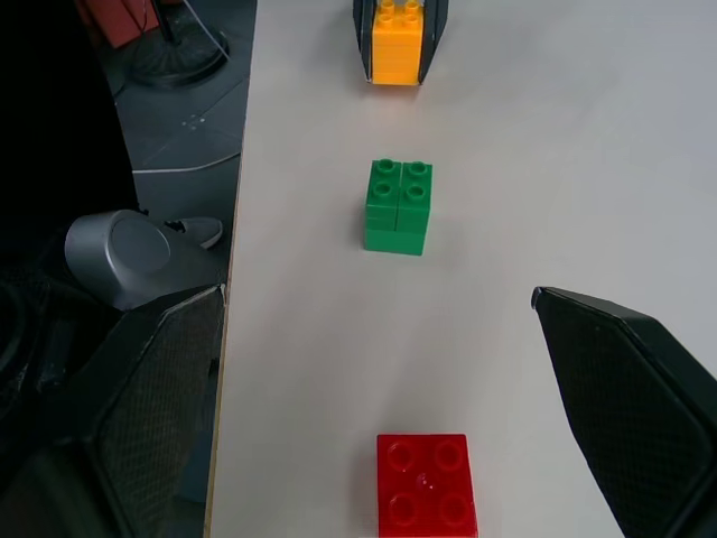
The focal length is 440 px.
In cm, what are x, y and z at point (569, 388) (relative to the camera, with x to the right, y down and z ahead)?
(4.3, 2.4, 8.7)

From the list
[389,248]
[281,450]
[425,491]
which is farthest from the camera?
[389,248]

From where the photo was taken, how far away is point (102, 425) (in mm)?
54

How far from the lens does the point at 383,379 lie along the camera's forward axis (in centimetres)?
19.8

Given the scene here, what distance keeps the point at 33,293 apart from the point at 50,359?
0.158 ft

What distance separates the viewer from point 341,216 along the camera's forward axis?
257 millimetres

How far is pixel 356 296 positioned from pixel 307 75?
0.202 m

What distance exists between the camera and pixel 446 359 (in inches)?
7.98

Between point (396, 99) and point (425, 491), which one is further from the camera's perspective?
point (396, 99)

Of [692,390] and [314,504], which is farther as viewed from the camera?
[314,504]

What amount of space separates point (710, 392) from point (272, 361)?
169mm

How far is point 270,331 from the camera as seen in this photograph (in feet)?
0.700

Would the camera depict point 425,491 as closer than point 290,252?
Yes

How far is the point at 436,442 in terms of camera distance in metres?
0.153

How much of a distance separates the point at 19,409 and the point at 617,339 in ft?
1.071

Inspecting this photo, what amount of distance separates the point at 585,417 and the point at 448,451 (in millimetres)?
81

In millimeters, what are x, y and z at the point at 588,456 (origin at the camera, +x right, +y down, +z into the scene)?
(43, 34, 80)

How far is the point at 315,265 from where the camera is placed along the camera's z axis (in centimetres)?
23.8

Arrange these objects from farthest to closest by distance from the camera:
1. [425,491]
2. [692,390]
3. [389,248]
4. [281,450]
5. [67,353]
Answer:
[67,353]
[389,248]
[281,450]
[425,491]
[692,390]

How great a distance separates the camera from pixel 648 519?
6.5 cm

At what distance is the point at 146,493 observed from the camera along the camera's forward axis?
6.2 centimetres

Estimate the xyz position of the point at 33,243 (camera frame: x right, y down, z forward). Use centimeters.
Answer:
(-25.1, -1.9, 34.6)
